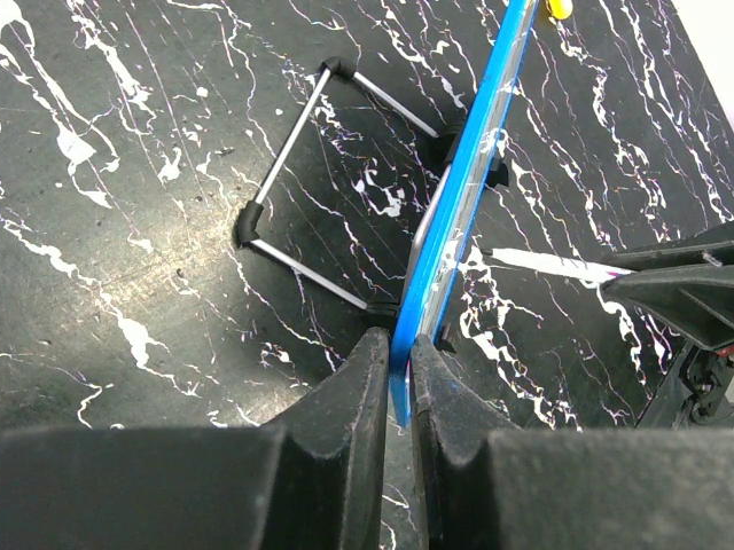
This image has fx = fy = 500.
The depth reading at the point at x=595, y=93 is 50.0cm.
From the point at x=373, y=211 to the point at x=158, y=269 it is 14.7cm.
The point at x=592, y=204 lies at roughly 47.4cm from the camera.
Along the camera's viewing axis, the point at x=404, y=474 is 34.3cm out.
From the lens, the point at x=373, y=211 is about 36.0cm away.
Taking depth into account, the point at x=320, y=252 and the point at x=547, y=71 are 30.4cm apart.
